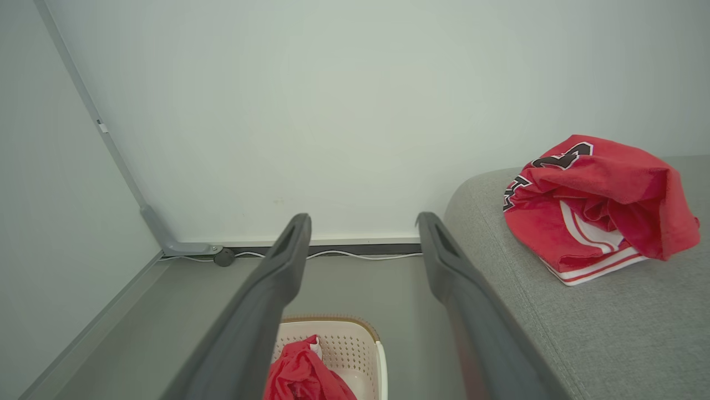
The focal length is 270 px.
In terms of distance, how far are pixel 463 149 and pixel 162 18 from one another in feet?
2.234

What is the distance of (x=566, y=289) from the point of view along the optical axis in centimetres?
26.0

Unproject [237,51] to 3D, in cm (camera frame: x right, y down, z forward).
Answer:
(-23.9, -30.2, 55.3)

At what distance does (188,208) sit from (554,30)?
92.9cm

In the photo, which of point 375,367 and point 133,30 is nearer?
point 375,367

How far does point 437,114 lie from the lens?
0.580m

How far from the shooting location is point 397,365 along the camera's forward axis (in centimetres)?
51.4

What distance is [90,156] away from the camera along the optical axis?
61.0cm

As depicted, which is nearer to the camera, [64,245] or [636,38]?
[636,38]

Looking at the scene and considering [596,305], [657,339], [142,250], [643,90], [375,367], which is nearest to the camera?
[657,339]

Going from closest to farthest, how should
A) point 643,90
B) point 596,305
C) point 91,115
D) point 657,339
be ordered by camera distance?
point 657,339, point 596,305, point 643,90, point 91,115

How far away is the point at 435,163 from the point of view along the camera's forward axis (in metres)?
0.634

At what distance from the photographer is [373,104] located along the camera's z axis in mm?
582

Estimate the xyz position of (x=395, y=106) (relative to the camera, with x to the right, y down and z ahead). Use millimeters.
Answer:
(85, -196, 581)

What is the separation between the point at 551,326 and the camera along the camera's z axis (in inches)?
9.57

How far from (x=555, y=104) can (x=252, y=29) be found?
62.0 cm

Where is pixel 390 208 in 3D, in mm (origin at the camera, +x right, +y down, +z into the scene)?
(92, 23, 708)

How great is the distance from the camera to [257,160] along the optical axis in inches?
26.53

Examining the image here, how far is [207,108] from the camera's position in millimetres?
617

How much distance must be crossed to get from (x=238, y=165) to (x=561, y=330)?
0.682 m

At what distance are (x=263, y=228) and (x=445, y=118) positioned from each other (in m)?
0.554

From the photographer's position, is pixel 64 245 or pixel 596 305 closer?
pixel 596 305

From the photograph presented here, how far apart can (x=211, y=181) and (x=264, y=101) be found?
0.880 feet
